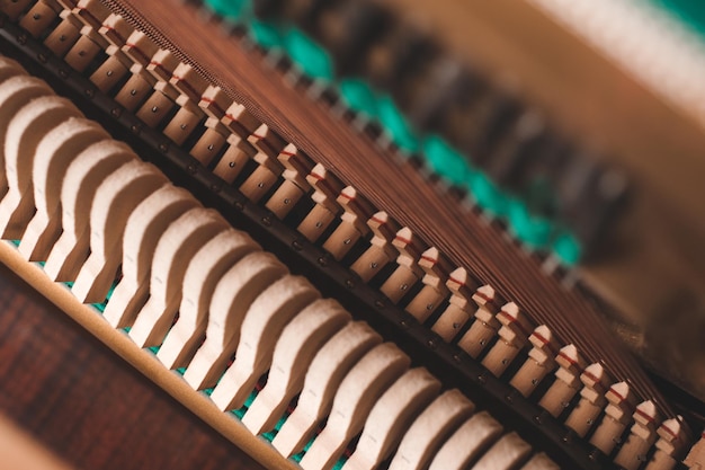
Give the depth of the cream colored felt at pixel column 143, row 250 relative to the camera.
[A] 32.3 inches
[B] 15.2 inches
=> [B]
